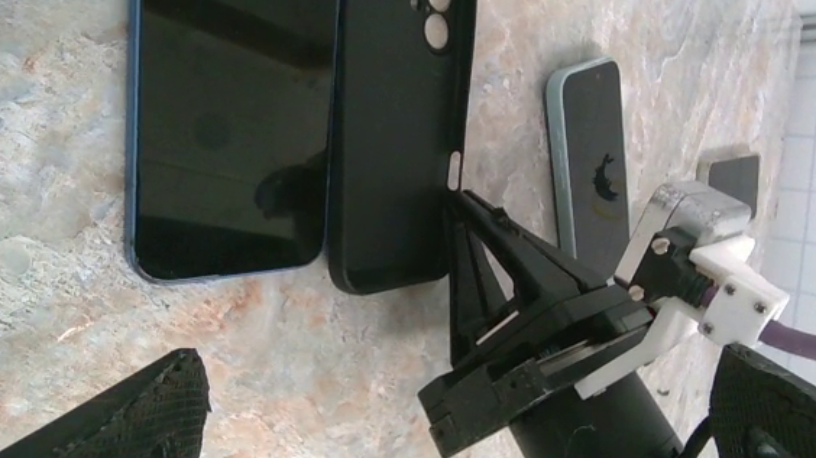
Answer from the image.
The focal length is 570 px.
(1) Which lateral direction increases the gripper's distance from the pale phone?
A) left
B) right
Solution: A
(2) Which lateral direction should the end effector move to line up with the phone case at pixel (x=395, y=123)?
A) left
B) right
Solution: A
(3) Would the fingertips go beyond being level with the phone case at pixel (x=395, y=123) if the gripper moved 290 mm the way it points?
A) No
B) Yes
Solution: B
